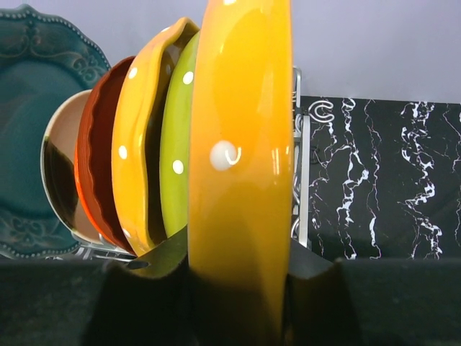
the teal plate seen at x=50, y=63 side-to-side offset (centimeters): left: 15.4
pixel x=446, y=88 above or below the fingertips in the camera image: above
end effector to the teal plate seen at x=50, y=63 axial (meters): 0.147
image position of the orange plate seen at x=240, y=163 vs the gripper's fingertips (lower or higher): higher
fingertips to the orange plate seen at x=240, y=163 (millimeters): 85
